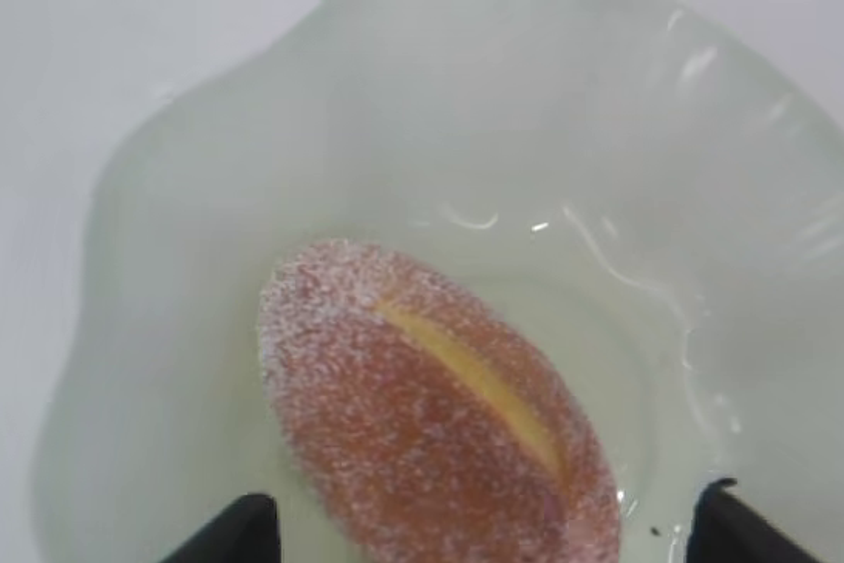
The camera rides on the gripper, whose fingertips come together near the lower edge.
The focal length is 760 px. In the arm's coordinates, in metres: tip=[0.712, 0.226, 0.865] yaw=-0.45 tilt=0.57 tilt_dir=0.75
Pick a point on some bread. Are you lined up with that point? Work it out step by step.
Bread: pixel (439, 433)
Where the gripper would land: (430, 524)
Gap right in the picture ≈ 0.000 m
Gap up in the picture ≈ 0.020 m
Picture right, in the arm's axes = (cos(yaw), sin(yaw)) = (cos(-0.45), sin(-0.45)) = (0.900, -0.435)
Picture up, in the arm's axes = (-sin(yaw), cos(yaw)) = (0.435, 0.900)
Move = gap right * picture right + gap up * picture up = 0.000 * (0.900, -0.435) + 0.020 * (0.435, 0.900) = (0.009, 0.018) m
Target = tip + move = (0.712, 0.226) + (0.009, 0.018) = (0.721, 0.244) m
Length of the move = sqrt(0.009^2 + 0.018^2) = 0.02012 m
Lined up (within 0.02 m)? 0.02012 >= 0.02, so no
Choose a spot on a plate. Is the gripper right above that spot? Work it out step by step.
Plate: pixel (781, 311)
Where the gripper would land: (430, 524)
Gap right in the picture ≈ 0.105 m
Gap up in the picture ≈ 0.058 m
Picture right, in the arm's axes = (cos(yaw), sin(yaw)) = (cos(-0.45), sin(-0.45)) = (0.900, -0.435)
Picture up, in the arm's axes = (-sin(yaw), cos(yaw)) = (0.435, 0.900)
Move = gap right * picture right + gap up * picture up = 0.105 * (0.900, -0.435) + 0.058 * (0.435, 0.900) = (0.120, 0.007) m
Target = tip + move = (0.712, 0.226) + (0.120, 0.007) = (0.832, 0.233) m
Length of the move = sqrt(0.120^2 + 0.007^2) = 0.120 m
Lined up (within 0.02 m)? 0.120 >= 0.02, so no
